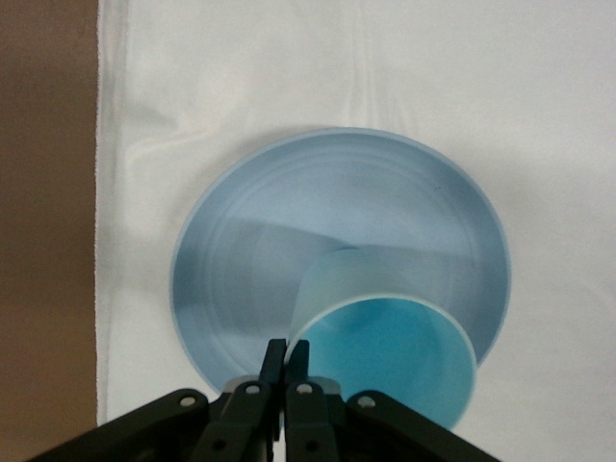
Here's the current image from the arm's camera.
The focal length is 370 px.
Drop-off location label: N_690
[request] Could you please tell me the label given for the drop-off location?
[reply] The drop-off location label is N_690.
[request] Please tell me the depth of the cup @ 385,351 as seen from the camera. Use millimeters.
[reply] about 203 millimeters
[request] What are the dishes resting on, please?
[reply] A white cloth
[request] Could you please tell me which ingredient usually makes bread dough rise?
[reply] Yeast
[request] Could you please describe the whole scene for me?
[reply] A black gripper is holding or touching the rim of a light blue cup, which is tilted over a round blue plate. The plate rests on a white cloth, and a brown surface is visible along the left side.
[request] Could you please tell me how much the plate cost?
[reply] I'm sorry, but the photo doesn't show how much the plate cost.
